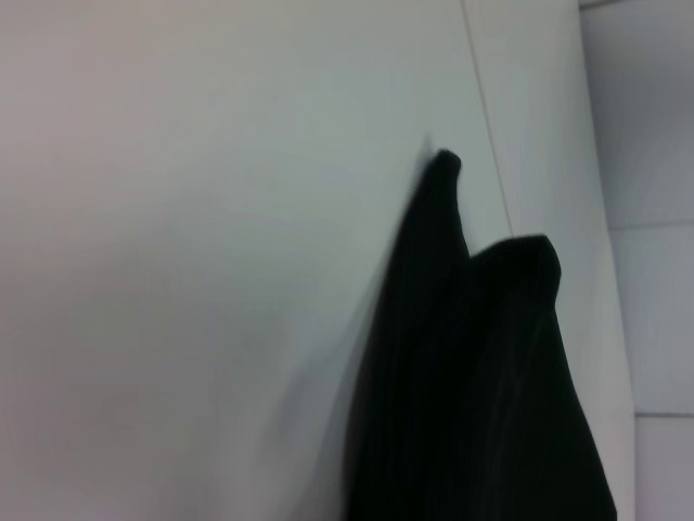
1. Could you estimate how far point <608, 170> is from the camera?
From the lens, point <608, 170> is about 40.5 in away.
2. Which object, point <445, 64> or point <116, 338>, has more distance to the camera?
When point <445, 64> and point <116, 338> are compared by camera distance, the farther is point <445, 64>.
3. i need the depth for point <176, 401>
The distance between the lens and point <176, 401> is 5.3 in.
